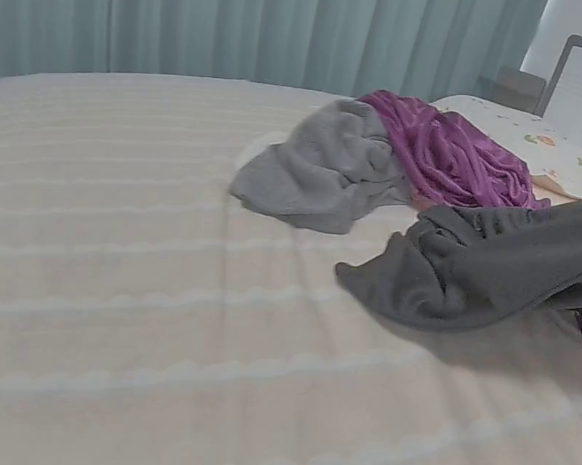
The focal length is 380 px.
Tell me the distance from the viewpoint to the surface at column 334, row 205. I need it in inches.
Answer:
The surface at column 334, row 205 sits about 15.6 inches away.
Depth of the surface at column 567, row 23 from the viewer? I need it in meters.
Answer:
It's roughly 1.180 meters from the lens.
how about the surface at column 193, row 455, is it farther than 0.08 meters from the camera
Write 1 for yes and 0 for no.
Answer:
1
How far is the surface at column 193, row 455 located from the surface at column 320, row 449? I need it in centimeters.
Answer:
They're about 7.2 centimeters apart.
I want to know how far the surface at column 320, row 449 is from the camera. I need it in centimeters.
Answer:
It's roughly 19.4 centimeters from the lens.
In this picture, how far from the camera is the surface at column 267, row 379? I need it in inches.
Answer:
Close to 9.3 inches.
